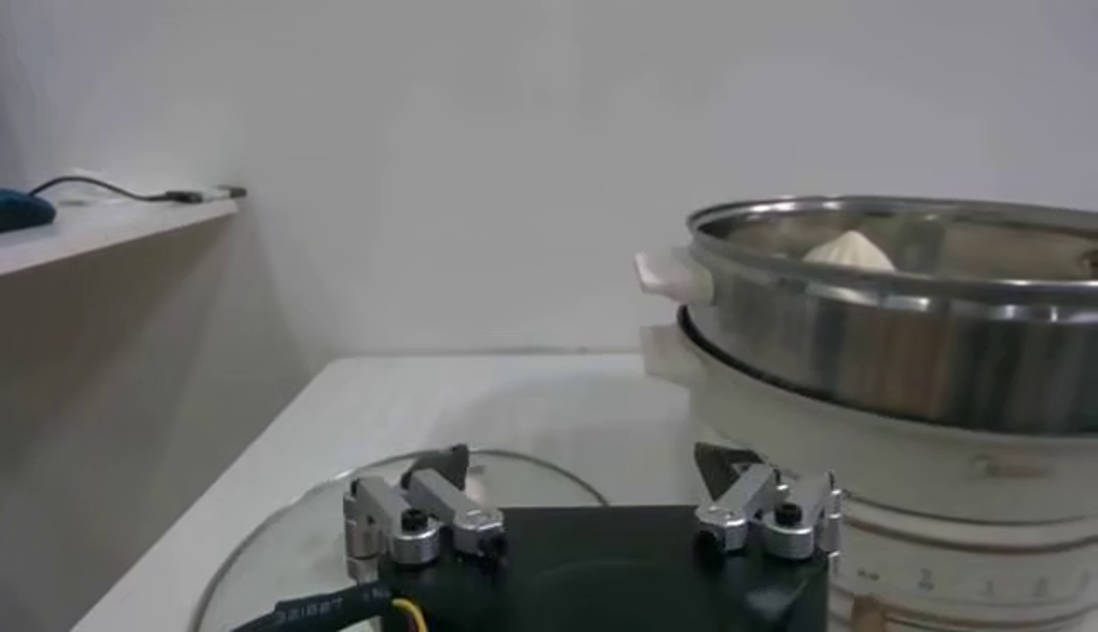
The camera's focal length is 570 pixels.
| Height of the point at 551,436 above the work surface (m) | 0.00 |
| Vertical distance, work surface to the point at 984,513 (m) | 0.10 |
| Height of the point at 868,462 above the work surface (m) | 0.12 |
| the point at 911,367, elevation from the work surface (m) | 0.18 |
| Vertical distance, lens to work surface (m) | 0.30 |
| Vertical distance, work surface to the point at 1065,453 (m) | 0.14 |
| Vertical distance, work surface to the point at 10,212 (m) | 0.23 |
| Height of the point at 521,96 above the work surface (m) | 0.31 |
